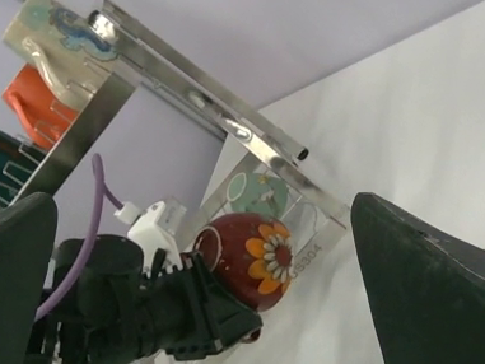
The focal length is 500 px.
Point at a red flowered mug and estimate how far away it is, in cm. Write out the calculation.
Location: (245, 247)
Endpoints: (216, 217), (286, 288)
Apparent span = √((286 − 216)² + (288 − 217)²) = 100 px
True span ≈ 10.6 cm
Depth = focal length × true span / apparent span = 500 × 10.6 / 100 = 53.0 cm
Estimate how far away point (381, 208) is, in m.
0.128
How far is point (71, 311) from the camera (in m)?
0.394
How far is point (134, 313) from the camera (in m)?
0.413
